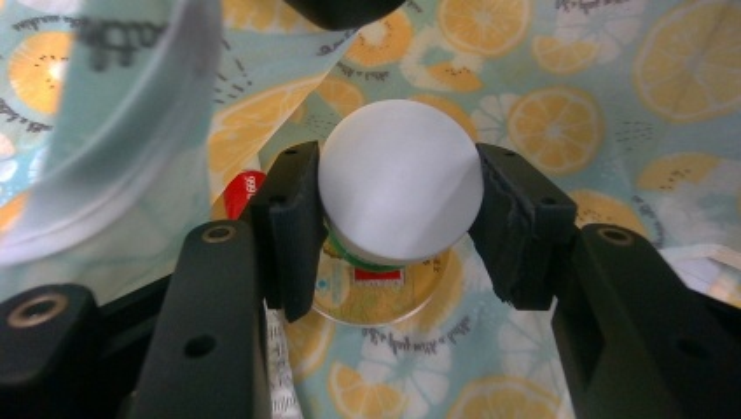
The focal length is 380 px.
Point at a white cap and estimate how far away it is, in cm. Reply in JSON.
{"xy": [399, 166], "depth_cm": 8.4}
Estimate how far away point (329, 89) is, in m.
0.20
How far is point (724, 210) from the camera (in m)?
0.17
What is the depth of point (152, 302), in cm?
7.0
